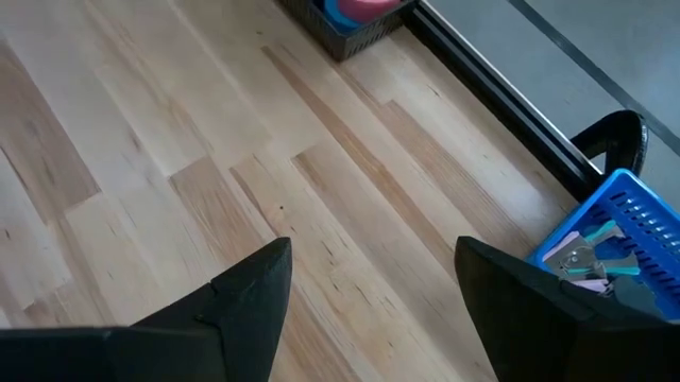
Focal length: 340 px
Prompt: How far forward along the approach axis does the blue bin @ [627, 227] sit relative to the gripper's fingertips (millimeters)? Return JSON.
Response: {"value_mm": 152}

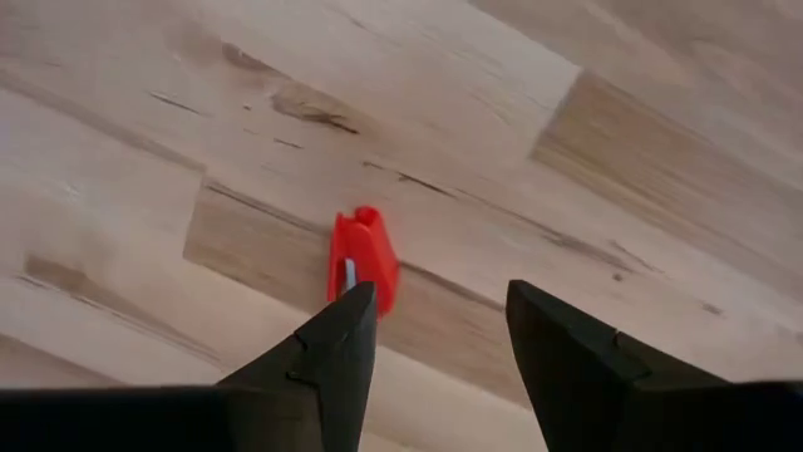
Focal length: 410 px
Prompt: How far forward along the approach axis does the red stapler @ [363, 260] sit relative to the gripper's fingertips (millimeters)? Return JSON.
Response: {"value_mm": 35}

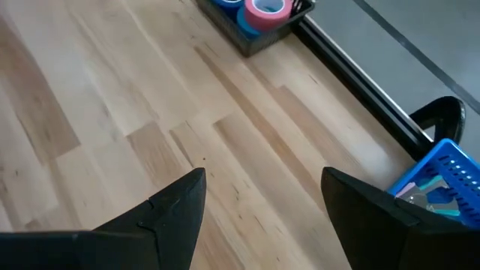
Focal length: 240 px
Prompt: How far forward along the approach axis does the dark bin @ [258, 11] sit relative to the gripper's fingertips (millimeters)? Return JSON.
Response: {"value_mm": 243}

